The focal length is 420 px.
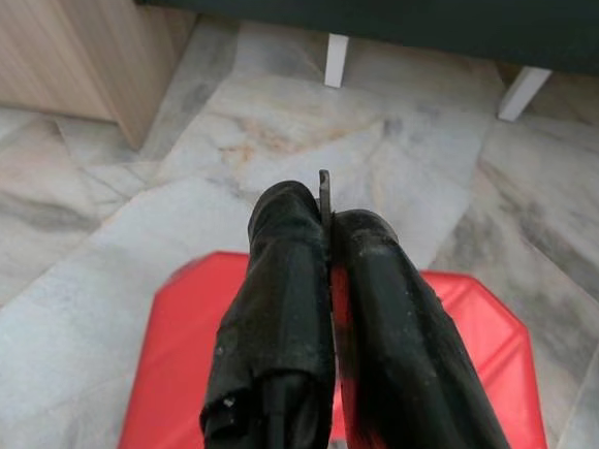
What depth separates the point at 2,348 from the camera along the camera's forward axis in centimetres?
69.7

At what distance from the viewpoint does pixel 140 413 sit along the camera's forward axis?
0.26 meters

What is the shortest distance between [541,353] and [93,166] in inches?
36.40

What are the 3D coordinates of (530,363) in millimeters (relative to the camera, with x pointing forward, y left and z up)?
(280, -157, -95)

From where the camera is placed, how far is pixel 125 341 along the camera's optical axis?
708 millimetres

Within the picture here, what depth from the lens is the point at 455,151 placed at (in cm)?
89.8

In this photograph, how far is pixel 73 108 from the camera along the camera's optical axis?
2.601 ft

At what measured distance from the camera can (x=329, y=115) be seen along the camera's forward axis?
93.1 centimetres

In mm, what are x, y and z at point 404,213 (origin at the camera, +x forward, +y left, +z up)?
(829, -209, 22)

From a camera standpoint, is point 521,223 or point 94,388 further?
point 521,223

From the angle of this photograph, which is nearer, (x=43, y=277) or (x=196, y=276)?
(x=196, y=276)

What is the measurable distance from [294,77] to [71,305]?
669mm

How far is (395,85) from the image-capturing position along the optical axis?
0.97 metres

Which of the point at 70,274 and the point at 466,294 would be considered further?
the point at 70,274

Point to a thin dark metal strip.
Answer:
[324, 184]

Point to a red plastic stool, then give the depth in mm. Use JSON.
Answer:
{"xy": [189, 342], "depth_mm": 277}

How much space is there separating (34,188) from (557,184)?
3.527 feet

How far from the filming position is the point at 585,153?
2.972ft

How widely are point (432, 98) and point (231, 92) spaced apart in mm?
462
